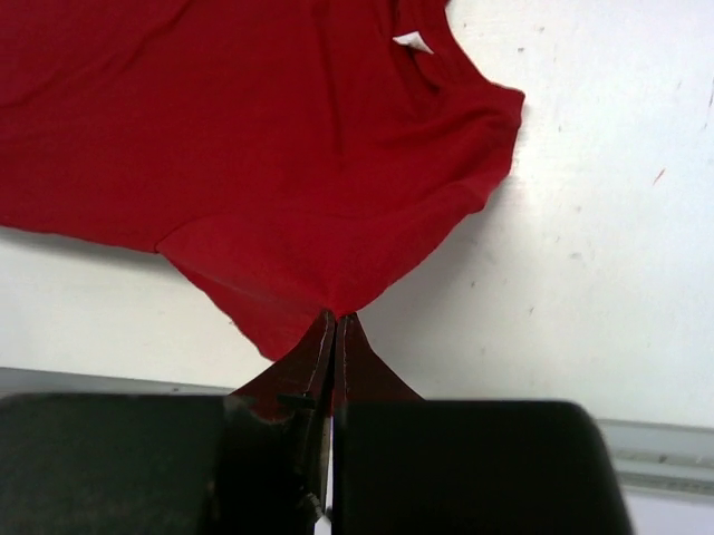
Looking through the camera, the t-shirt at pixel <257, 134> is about 391 millimeters away.
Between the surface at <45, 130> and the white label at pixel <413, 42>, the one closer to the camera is the white label at pixel <413, 42>.
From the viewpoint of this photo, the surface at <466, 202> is 325 millimeters away.
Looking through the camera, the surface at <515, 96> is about 342 millimeters away.
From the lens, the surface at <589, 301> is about 342 millimeters away.
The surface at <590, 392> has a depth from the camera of 343 millimeters.
